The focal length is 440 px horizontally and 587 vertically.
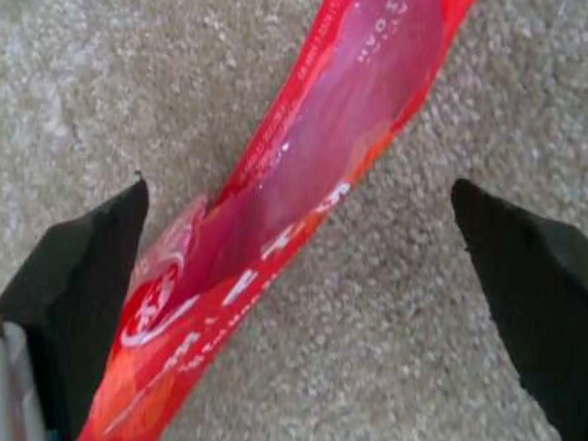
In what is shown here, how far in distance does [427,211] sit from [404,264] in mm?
17

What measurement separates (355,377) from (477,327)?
1.79 inches

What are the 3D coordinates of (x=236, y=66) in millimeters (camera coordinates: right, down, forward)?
(-23, -46, 171)

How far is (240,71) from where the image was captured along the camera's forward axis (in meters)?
0.171

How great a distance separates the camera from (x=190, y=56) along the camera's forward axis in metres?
0.175

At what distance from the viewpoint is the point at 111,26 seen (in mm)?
182

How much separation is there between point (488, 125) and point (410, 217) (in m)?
0.035

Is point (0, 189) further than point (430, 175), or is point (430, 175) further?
point (0, 189)

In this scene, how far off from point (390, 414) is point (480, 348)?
0.122 feet

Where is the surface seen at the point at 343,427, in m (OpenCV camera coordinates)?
(0.018, 0.060, 0.171)

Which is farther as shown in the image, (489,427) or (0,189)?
(0,189)

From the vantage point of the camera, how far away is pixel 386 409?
16.7cm

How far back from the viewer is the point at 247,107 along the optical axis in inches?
6.70

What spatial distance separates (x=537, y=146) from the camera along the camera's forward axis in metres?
0.153

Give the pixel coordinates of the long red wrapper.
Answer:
(337, 116)

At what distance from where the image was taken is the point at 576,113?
0.151m

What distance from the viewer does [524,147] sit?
0.506 ft
